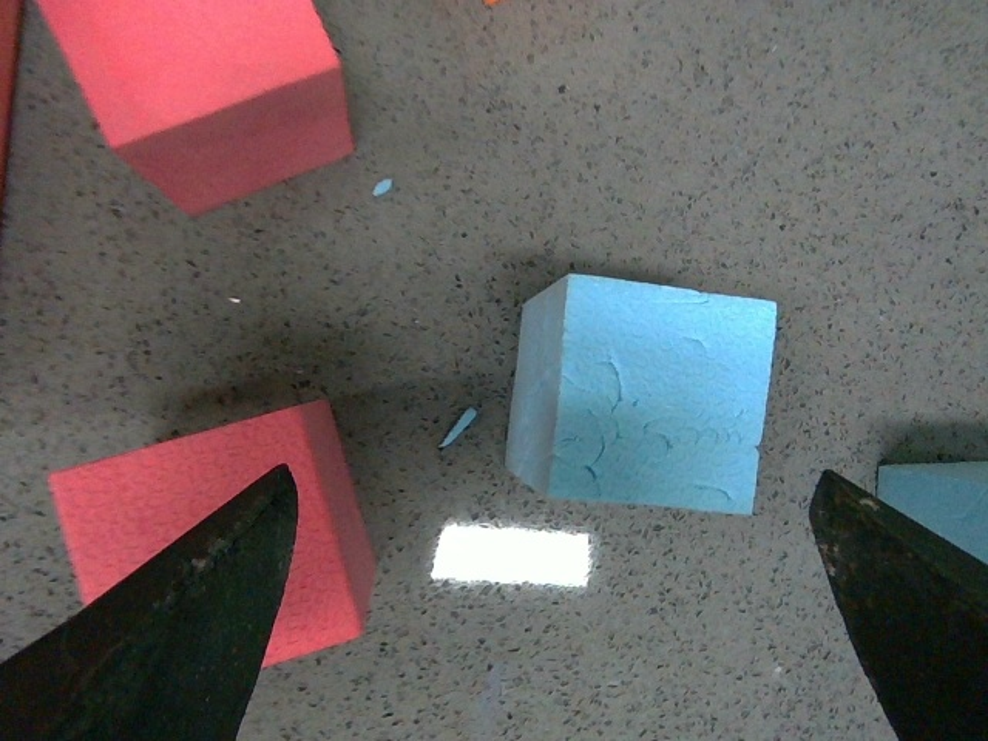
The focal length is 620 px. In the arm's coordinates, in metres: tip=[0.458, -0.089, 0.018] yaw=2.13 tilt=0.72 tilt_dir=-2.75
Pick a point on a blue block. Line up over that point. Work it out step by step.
Blue block: at (639, 400)
Going straight down, the gripper lands at: (466, 493)
Gap right in the picture ≈ 0.037 m
Gap up in the picture ≈ 0.025 m
Picture right, in the arm's axes = (cos(yaw), sin(yaw)) = (cos(2.13), sin(2.13)) = (-0.531, 0.848)
Picture up, in the arm's axes = (-sin(yaw), cos(yaw)) = (-0.848, -0.531)
Move = gap right * picture right + gap up * picture up = 0.037 * (-0.531, 0.848) + 0.025 * (-0.848, -0.531) = (-0.041, 0.018) m
Target = tip + move = (0.458, -0.089) + (-0.041, 0.018) = (0.417, -0.071) m
Distance to move = sqrt((-0.041)^2 + 0.018^2) = 0.045 m
Lined up before moving (within 0.02 m)? 0.045 >= 0.02, so no
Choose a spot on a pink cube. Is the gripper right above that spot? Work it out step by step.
Pink cube: at (218, 96)
Going straight down, the gripper lands at: (466, 493)
Gap right in the picture ≈ -0.074 m
Gap up in the picture ≈ 0.095 m
Picture right, in the arm's axes = (cos(yaw), sin(yaw)) = (cos(2.13), sin(2.13)) = (-0.531, 0.848)
Picture up, in the arm's axes = (-sin(yaw), cos(yaw)) = (-0.848, -0.531)
Move = gap right * picture right + gap up * picture up = -0.074 * (-0.531, 0.848) + 0.095 * (-0.848, -0.531) = (-0.041, -0.113) m
Target = tip + move = (0.458, -0.089) + (-0.041, -0.113) = (0.417, -0.202) m
Distance to move = sqrt((-0.041)^2 + (-0.113)^2) = 0.120 m
Lined up (within 0.02 m)? 0.120 >= 0.02, so no
